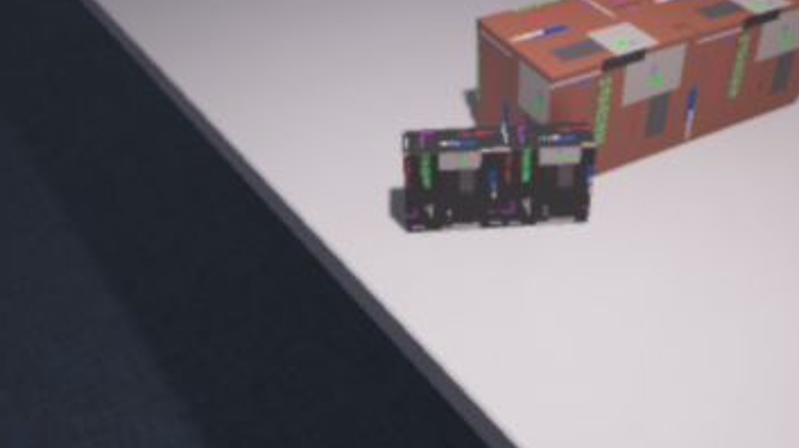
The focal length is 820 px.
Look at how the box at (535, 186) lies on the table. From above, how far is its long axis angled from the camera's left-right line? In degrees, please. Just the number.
1

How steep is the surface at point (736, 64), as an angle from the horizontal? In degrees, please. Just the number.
90

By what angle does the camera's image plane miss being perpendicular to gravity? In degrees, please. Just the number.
50

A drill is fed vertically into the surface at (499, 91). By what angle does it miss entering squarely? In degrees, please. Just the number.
90

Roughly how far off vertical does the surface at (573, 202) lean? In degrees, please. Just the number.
0

